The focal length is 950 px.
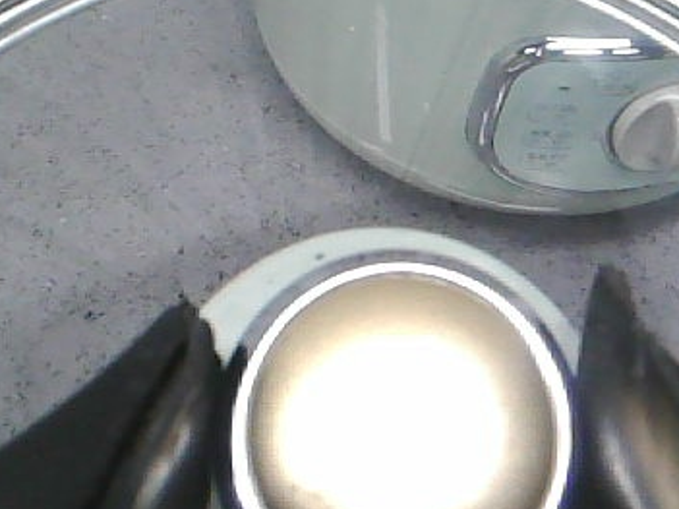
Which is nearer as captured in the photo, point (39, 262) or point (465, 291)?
point (465, 291)

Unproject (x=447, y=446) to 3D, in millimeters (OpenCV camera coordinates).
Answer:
(12, 21, 109)

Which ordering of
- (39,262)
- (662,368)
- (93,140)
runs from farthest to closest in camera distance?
1. (93,140)
2. (39,262)
3. (662,368)

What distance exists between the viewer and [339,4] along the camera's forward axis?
1.043 ft

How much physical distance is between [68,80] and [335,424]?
356 millimetres

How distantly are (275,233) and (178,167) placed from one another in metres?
0.054

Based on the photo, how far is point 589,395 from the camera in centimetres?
11.1

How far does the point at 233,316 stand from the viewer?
122 millimetres

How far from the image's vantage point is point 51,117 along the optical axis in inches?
16.54

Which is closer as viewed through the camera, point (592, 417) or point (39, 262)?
point (592, 417)

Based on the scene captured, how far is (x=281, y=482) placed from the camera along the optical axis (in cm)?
10.7

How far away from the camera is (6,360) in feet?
1.177

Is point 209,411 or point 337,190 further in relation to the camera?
point 337,190

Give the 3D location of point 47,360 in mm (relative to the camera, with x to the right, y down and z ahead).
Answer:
(-105, 38, 359)

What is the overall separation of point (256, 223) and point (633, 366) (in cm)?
29.6

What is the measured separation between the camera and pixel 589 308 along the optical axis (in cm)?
11.8

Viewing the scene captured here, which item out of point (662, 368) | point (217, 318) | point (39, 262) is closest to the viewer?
point (662, 368)

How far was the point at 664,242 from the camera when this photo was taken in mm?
384

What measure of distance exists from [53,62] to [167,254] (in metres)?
0.119

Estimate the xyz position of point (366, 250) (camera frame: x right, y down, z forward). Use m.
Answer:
(0.003, 0.000, 0.119)

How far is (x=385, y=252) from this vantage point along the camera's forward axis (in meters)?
0.117

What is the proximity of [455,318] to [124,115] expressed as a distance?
0.332 meters
